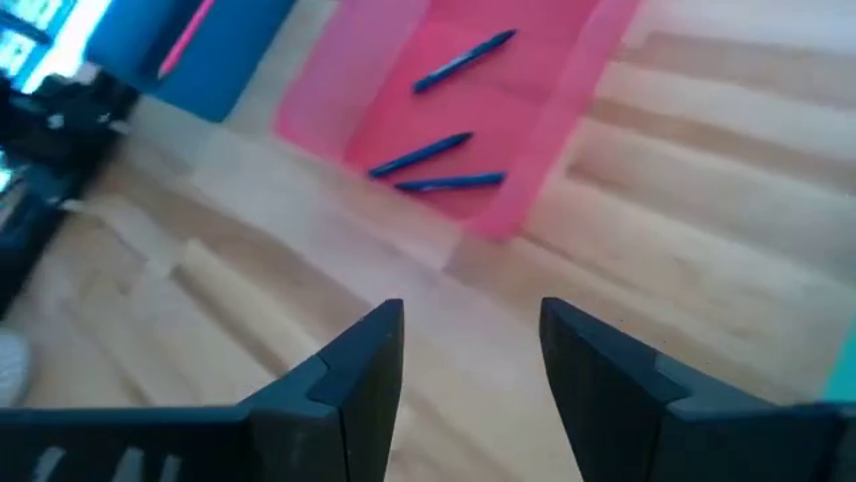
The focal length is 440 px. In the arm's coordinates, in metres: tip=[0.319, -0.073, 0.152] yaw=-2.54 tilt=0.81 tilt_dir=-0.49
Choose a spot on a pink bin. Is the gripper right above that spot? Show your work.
Pink bin: at (355, 115)
Going straight down, the gripper lands at: (579, 360)
Gap right in the image ≈ -0.157 m
Gap up in the image ≈ 0.200 m
Image right, in the arm's axes = (cos(yaw), sin(yaw)) = (cos(-2.54), sin(-2.54)) = (-0.824, -0.566)
Image up, in the arm's axes = (-sin(yaw), cos(yaw)) = (0.566, -0.824)
Move = gap right * image right + gap up * image up = -0.157 * (-0.824, -0.566) + 0.200 * (0.566, -0.824) = (0.243, -0.076) m
New position = tip + move = (0.319, -0.073) + (0.243, -0.076) = (0.562, -0.149) m
Length of the move = sqrt(0.243^2 + (-0.076)^2) = 0.255 m
Lined up (within 0.02 m)? 0.255 >= 0.02, so no
